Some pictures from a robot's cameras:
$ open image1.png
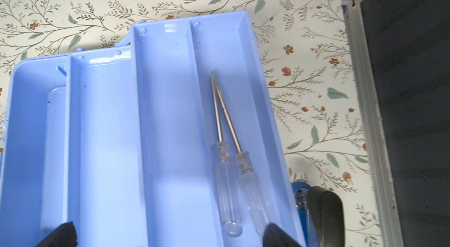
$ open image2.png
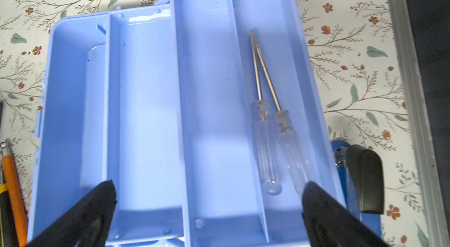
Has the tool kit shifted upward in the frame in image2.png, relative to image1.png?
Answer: yes
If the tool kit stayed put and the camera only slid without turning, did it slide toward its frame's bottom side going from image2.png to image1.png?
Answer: no
